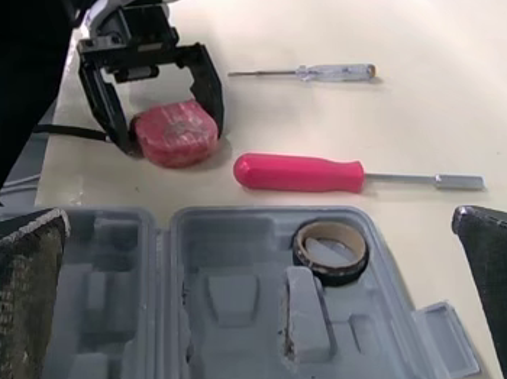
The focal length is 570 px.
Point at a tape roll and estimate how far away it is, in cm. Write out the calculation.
Pixel: (315, 239)
Edge pixels: (293, 253), (368, 253)
Span in the image = 368 - 293 = 75 px
Actual span ≈ 4.1 cm
Depth = focal length * actual span / span in the image = 570 * 4.1 / 75 = 31.2 cm
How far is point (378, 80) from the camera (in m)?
0.50
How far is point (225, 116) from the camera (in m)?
0.44
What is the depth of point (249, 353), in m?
0.27
